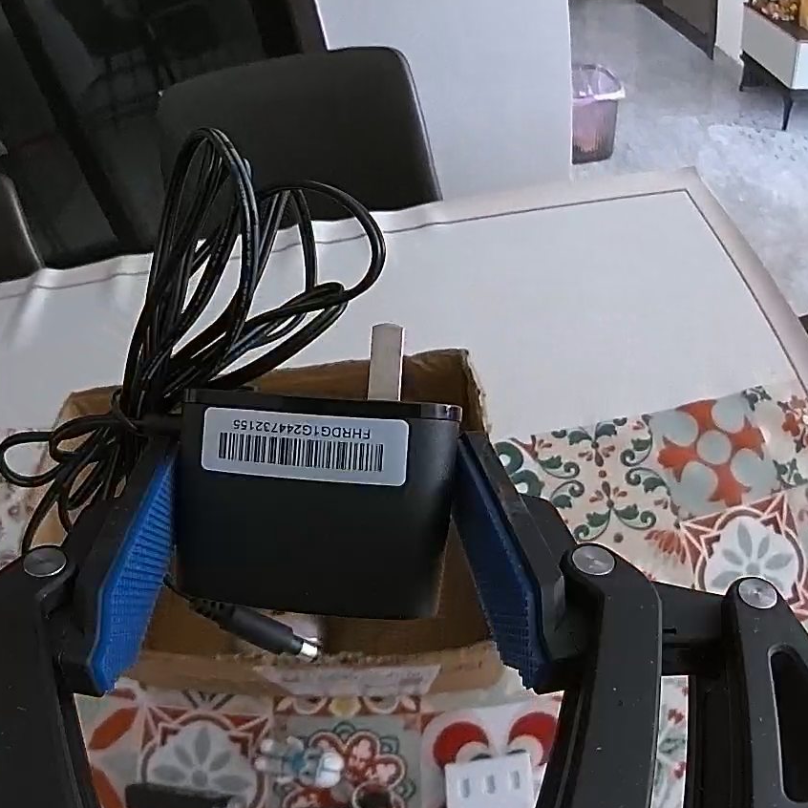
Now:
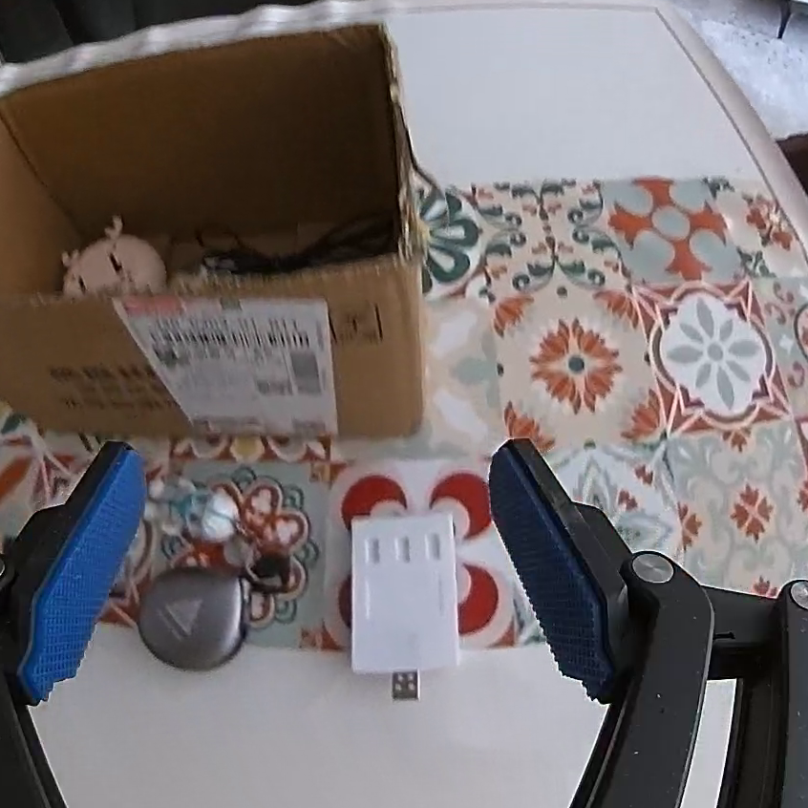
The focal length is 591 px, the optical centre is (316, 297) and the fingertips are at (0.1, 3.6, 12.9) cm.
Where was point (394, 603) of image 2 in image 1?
out of view
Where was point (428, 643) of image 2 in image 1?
out of view
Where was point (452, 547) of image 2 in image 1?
[530, 777]
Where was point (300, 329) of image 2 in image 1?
[413, 672]
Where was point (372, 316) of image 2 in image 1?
[476, 663]
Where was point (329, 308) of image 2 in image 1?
[441, 667]
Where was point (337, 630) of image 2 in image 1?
out of view
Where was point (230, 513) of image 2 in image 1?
[338, 766]
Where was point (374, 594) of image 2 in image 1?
out of view
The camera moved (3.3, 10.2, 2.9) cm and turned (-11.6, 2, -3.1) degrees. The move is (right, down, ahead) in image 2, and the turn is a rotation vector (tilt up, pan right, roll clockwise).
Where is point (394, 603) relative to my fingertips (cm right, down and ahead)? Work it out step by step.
Match in image 1: out of view, so can't triangulate
Estimated depth: about 24.1 cm
Right of the camera: about 3.6 cm
Down from the camera: about 13.9 cm
Offset = (right, down, depth) - fingertips = (3.6, 13.9, 24.1) - (0.1, 3.6, 12.9) = (3.5, 10.3, 11.2) cm
Between the fingers? no
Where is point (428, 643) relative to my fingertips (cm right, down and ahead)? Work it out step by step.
Match in image 1: out of view, so can't triangulate
Estimated depth: about 22.7 cm
Right of the camera: about 5.0 cm
Down from the camera: about 15.4 cm
Offset = (right, down, depth) - fingertips = (5.0, 15.4, 22.7) - (0.1, 3.6, 12.9) = (4.9, 11.8, 9.8) cm
Between the fingers? no
